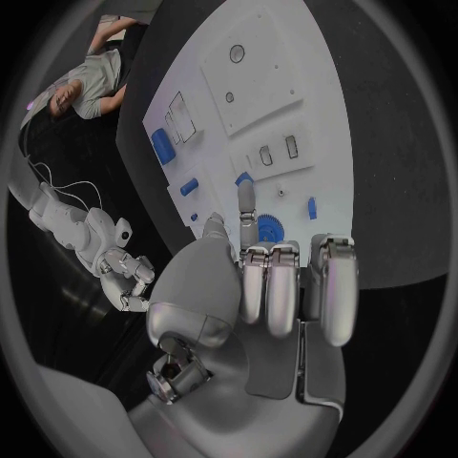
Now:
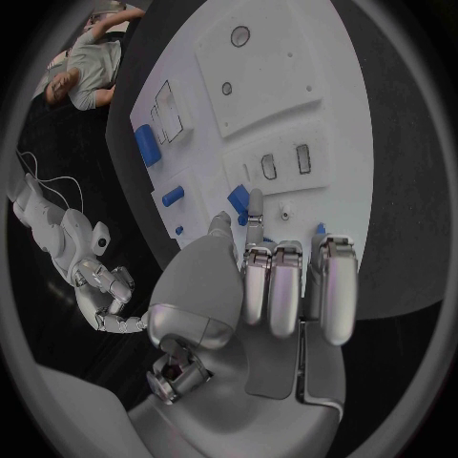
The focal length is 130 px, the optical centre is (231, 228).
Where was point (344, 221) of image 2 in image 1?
[331, 194]
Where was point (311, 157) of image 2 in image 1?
[297, 145]
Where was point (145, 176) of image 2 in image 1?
[160, 173]
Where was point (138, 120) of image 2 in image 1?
[152, 125]
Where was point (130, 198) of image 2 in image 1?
[144, 196]
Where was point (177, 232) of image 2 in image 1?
[193, 219]
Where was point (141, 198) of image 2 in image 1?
[156, 194]
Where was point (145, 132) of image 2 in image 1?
[160, 135]
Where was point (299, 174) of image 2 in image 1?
[289, 158]
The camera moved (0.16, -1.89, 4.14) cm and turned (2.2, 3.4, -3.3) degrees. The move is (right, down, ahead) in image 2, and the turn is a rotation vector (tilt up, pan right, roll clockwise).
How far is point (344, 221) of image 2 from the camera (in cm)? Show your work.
In image 1: (331, 194)
Lens distortion: too large to triangulate
Estimated depth ≈ 11.8 cm
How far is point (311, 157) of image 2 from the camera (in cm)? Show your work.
In image 1: (297, 145)
Lens distortion: too large to triangulate
Estimated depth ≈ 10.6 cm
